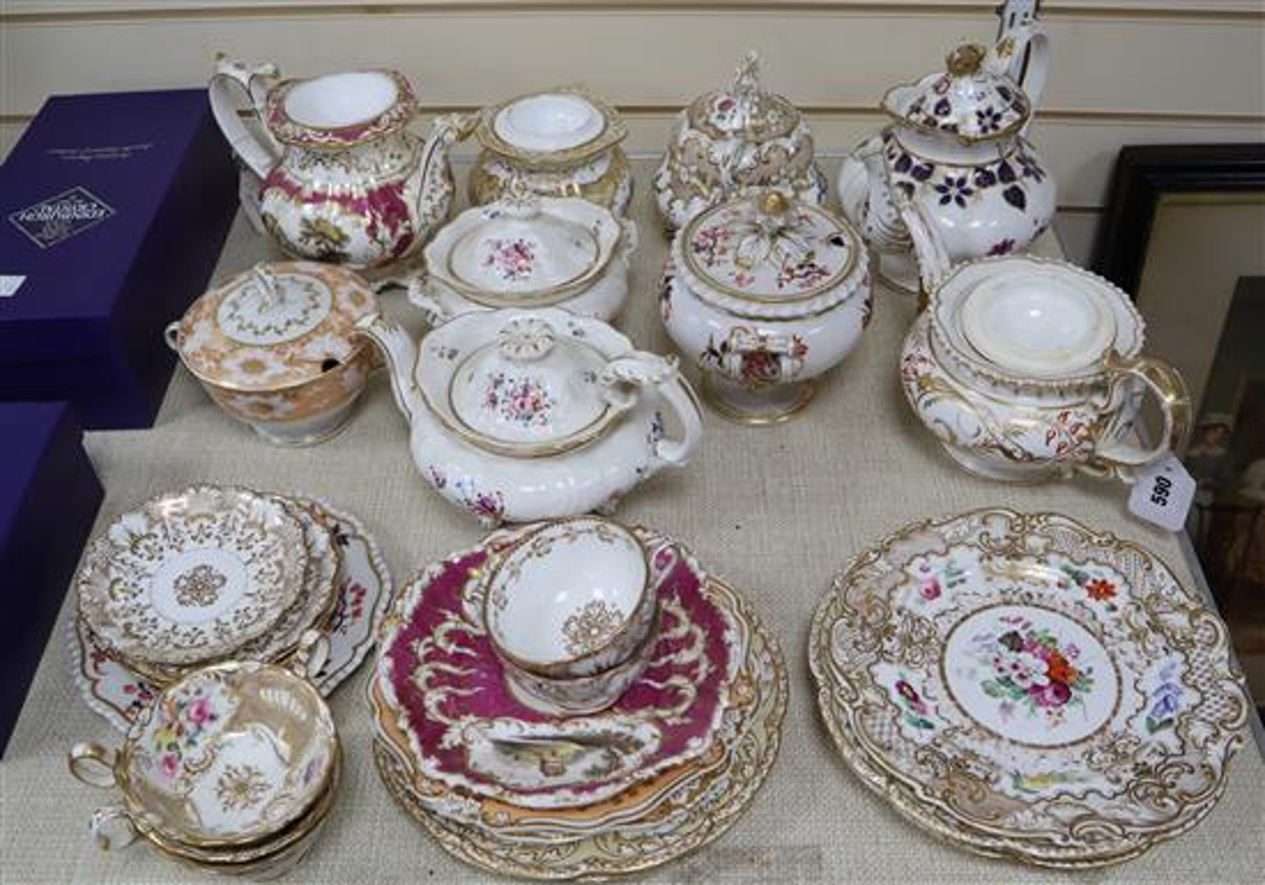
The gilt-rimmed teacup @ (219,755) is roughly 104 mm across.
The object referred to as the gilt-rimmed teacup @ (219,755) is roughly 147 mm long.
The porcelain teapot @ (534,412) is at a depth of 1173 mm.
